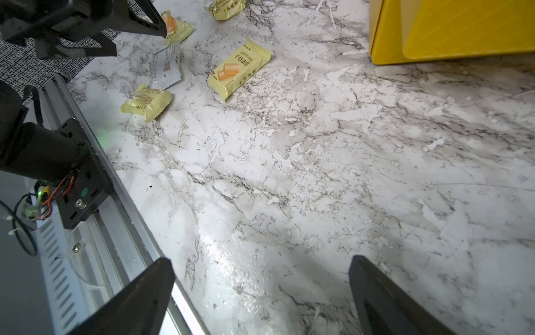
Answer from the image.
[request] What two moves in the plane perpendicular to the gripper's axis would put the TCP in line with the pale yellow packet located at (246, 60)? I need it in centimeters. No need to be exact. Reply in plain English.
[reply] The move is 2 cm left and 9 cm up.
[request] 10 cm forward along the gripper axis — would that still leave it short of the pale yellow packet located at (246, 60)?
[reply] Yes
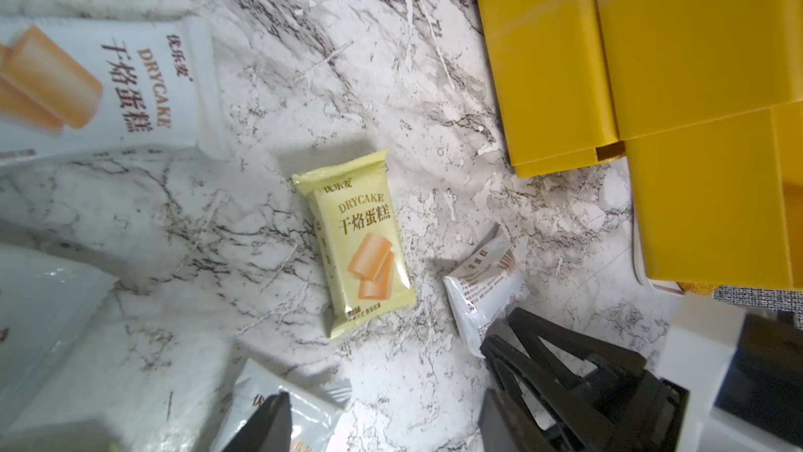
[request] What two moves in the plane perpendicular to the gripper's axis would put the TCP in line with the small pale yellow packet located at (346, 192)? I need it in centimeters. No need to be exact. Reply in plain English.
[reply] The move is 2 cm left and 3 cm up.
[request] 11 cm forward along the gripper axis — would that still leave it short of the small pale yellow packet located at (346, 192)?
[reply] No
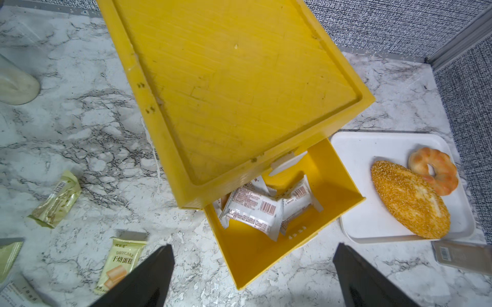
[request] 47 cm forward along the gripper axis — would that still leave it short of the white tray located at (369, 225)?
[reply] No
